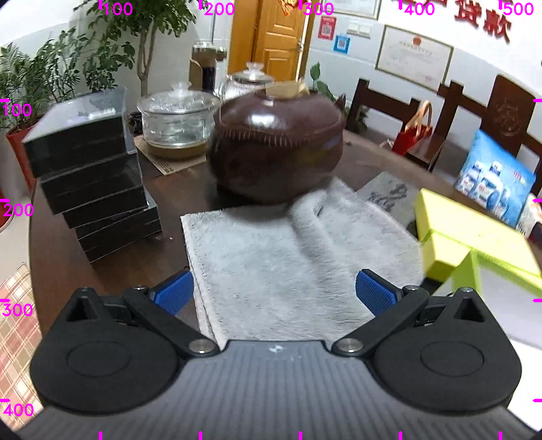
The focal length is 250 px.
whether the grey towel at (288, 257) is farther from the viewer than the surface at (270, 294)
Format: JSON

{"result": true}

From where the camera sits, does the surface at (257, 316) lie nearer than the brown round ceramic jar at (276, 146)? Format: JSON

{"result": true}

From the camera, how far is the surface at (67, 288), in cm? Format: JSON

{"result_cm": 19.5}

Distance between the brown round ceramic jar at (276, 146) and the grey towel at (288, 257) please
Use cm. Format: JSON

{"result_cm": 12.2}

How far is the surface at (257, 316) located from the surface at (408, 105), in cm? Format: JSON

{"result_cm": 138.0}

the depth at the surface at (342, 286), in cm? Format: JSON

{"result_cm": 24.1}

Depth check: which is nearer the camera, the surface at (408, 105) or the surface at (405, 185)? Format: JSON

{"result": "surface at (405, 185)"}

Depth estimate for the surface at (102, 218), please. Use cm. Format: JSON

{"result_cm": 22.5}

